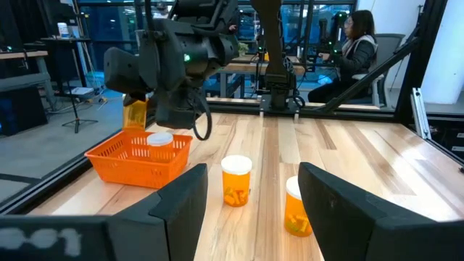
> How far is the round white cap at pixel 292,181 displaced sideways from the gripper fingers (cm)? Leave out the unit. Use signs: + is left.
-6.3
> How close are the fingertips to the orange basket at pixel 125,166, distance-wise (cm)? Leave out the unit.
31.9
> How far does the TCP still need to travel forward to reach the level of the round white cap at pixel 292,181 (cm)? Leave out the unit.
16.0
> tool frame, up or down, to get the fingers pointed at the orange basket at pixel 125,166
down
